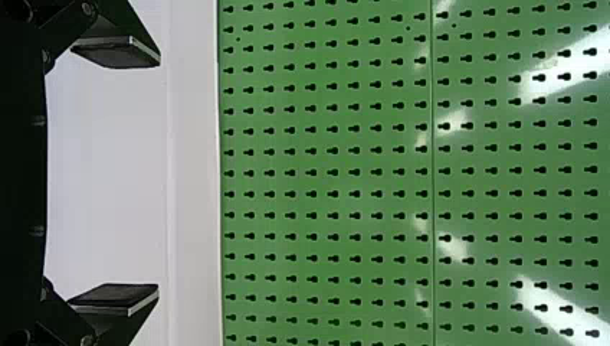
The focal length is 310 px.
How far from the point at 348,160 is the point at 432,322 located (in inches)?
16.39

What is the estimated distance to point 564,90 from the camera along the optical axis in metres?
0.677

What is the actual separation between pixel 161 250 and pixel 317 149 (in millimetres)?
397

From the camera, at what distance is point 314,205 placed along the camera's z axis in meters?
0.745

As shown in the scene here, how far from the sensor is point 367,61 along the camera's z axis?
73.5 centimetres

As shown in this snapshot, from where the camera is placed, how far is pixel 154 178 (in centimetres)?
52.9

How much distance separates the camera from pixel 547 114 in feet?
2.234

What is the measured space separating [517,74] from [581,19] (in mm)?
174

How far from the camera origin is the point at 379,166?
2.386 feet

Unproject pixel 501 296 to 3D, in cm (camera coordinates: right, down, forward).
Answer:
(43.7, 26.9, 68.9)

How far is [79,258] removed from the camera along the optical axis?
1.559ft

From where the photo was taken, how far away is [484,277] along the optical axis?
69.4 centimetres

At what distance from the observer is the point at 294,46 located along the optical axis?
2.502 ft

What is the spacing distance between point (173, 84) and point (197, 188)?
219mm

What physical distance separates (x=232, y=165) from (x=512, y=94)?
672 millimetres

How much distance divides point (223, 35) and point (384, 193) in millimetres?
560

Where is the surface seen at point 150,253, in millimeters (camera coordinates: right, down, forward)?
(-270, 133, 534)

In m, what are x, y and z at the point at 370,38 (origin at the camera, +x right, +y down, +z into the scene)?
(0.152, -0.326, 0.734)
